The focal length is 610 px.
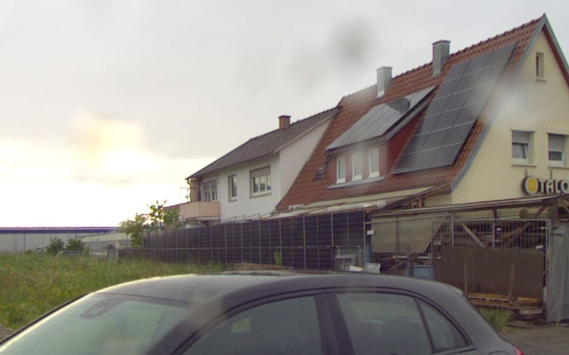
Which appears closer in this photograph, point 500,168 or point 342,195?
point 500,168

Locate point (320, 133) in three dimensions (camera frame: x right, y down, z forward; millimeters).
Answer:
(1802, -2081, 31244)

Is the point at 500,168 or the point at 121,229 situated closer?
the point at 500,168

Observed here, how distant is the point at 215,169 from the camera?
1423 inches

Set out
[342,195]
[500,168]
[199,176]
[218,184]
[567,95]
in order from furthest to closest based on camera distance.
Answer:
1. [199,176]
2. [218,184]
3. [342,195]
4. [567,95]
5. [500,168]

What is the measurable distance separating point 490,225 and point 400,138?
8.61 metres

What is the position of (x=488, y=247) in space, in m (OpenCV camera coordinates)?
(4.63, 1.54, 13.90)

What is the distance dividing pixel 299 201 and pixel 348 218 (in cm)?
946

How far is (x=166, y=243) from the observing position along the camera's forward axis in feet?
115

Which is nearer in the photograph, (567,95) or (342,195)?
(567,95)

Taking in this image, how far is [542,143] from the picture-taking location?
21.6m

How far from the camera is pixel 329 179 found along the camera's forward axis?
27288 mm

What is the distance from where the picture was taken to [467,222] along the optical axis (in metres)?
14.8

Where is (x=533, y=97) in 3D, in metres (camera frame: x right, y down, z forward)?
(8.51, -2.57, 21.61)

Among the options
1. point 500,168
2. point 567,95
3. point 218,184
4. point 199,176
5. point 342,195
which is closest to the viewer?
point 500,168

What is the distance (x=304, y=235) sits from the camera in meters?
20.9

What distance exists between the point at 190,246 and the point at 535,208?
2071 cm

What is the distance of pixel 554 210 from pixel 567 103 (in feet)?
36.8

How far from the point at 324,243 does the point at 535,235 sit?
7.78m

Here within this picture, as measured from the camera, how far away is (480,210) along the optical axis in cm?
1453

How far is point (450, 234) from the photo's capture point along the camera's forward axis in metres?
15.3

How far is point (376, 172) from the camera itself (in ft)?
79.3

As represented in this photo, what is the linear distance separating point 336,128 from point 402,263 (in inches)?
582
